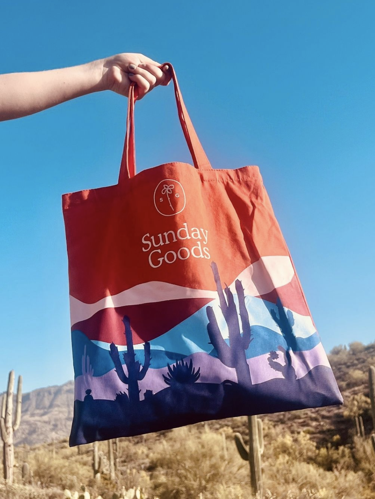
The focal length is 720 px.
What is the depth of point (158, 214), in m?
1.184
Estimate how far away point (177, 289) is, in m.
1.149
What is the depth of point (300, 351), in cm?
114.9
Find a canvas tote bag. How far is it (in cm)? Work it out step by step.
Location: (185, 299)
Endpoints: (131, 87), (218, 416)
Size in pixels = √((218 - 131)² + (416 - 87)²) = 340 px
True size ≈ 55.0 cm
Distance from the camera = focal length · true size / size in pixels = 720 · 55.0 / 340 = 116.5 cm
